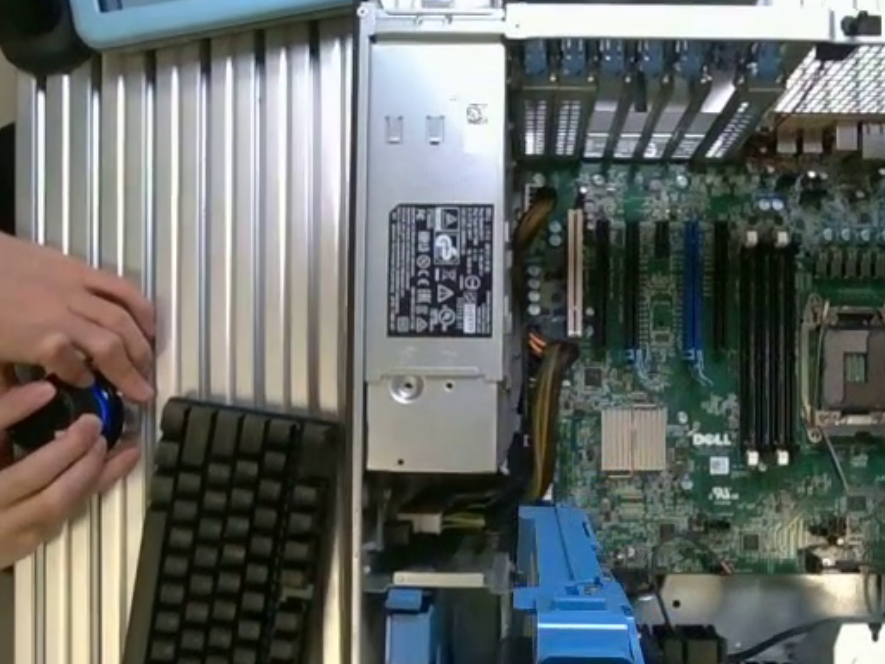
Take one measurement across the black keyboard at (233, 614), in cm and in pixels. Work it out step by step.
True span ≈ 12.1 cm
Endpoints: (134, 598), (308, 627)
Span in pixels = √((308 − 134)² + (627 − 598)²) = 176 px
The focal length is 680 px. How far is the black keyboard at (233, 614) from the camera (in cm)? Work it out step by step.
Distance from the camera = focal length × true span ÷ span in pixels = 680 × 12.1 ÷ 176 = 46.8 cm
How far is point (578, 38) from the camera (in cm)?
32.7
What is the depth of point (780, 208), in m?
0.469
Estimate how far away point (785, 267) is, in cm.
47.2
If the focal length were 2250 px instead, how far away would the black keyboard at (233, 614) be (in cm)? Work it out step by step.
Distance from the camera = focal length × true span ÷ span in pixels = 2250 × 12.1 ÷ 176 = 154.7 cm
